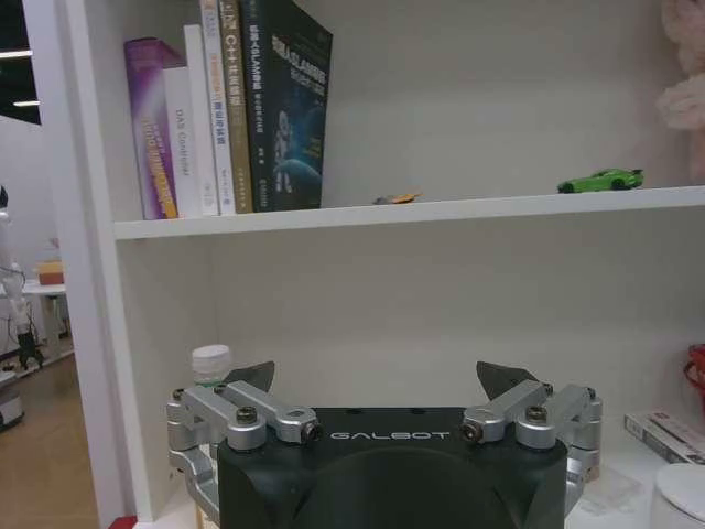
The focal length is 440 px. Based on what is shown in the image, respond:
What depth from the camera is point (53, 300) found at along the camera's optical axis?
3.57 metres

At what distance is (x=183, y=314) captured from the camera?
1.972ft

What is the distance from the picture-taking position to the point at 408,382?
0.70 m

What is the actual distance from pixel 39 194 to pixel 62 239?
414.1 centimetres

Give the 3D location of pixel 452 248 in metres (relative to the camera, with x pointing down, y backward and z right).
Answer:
(-0.034, -0.665, 0.153)

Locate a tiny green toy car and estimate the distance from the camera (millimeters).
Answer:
(600, 180), 458 millimeters

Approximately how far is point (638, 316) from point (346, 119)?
1.762 feet

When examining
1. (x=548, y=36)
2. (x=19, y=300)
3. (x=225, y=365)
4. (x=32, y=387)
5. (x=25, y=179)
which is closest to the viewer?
(x=225, y=365)

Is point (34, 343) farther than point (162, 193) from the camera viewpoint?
Yes

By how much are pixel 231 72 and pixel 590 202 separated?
39.8cm

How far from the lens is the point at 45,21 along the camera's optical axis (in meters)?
0.67

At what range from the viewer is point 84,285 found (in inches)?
28.58

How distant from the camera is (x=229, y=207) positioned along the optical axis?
49.7cm

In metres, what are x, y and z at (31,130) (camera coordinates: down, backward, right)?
(-1.305, -4.004, -2.979)

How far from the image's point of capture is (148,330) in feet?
1.68

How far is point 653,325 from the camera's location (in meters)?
0.66

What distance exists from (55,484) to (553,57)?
2408 millimetres

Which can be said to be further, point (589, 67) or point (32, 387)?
point (32, 387)
